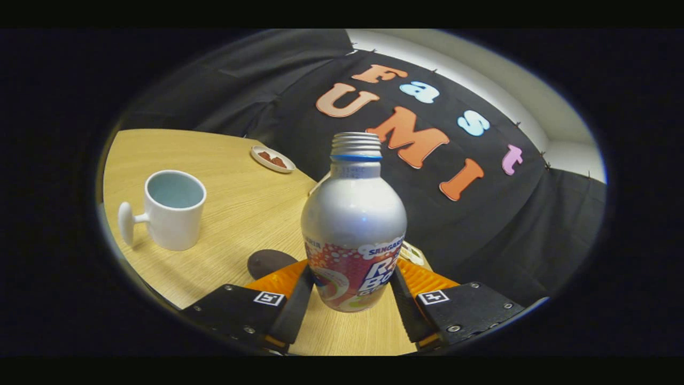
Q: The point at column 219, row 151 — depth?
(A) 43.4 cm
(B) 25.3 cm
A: (A)
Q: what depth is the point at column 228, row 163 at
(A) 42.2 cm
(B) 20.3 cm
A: (A)
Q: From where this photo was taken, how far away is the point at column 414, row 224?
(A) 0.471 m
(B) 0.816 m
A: (B)
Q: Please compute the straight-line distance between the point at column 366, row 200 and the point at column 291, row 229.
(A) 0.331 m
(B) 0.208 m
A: (A)
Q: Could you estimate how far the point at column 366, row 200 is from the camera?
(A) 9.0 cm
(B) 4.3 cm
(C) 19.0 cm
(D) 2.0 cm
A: (A)
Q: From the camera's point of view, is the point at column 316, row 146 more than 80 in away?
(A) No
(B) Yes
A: (A)
